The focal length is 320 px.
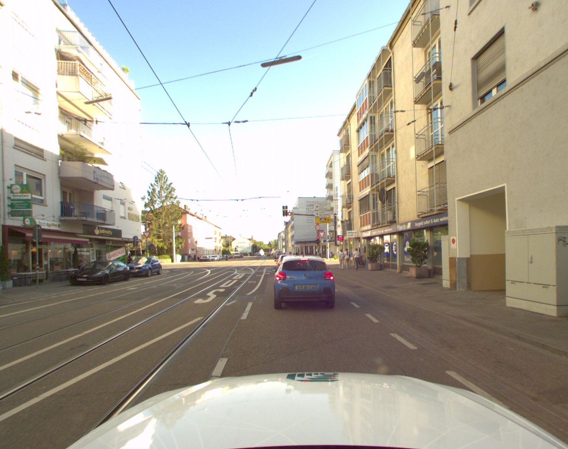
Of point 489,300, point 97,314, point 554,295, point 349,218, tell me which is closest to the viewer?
point 554,295

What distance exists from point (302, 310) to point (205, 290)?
7178mm

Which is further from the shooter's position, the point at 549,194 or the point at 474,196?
the point at 474,196

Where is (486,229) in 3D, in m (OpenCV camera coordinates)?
(6.99, 0.18, 10.43)

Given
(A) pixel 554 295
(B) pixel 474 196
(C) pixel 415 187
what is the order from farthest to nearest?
(C) pixel 415 187 > (B) pixel 474 196 > (A) pixel 554 295

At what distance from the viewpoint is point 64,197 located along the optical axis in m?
26.1

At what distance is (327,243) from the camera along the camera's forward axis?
69.0m

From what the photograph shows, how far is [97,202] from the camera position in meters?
26.9

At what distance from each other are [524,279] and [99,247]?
32395 mm

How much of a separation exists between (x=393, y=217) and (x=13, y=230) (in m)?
21.3

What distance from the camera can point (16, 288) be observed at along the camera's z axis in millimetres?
17515

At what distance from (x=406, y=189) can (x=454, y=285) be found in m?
8.48

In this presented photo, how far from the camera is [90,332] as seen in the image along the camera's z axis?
665 centimetres

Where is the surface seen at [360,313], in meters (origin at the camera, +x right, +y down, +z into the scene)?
(2.00, 2.28, 7.95)

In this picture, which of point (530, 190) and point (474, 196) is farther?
point (474, 196)

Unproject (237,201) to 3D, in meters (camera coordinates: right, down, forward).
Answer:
(-3.32, -1.59, 23.93)

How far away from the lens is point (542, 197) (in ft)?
22.7

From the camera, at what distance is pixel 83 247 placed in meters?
26.4

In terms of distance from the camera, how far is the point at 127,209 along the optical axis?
3205 centimetres

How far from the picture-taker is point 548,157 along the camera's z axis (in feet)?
22.5

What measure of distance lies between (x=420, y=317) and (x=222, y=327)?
14.6 ft

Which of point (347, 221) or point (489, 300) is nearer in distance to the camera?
point (489, 300)

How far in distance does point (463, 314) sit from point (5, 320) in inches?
453
